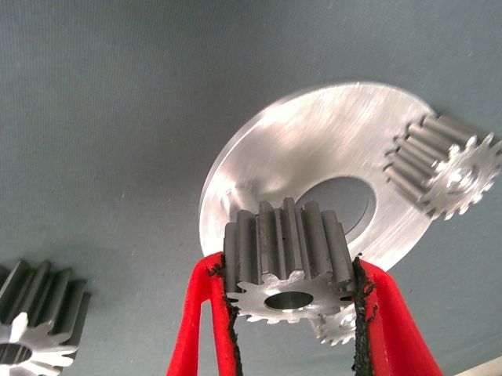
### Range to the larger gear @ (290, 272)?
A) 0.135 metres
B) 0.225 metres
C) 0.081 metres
C

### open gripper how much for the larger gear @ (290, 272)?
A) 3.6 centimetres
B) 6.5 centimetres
A

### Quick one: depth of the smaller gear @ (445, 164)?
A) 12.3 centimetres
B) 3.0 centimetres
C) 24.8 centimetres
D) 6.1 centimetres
A

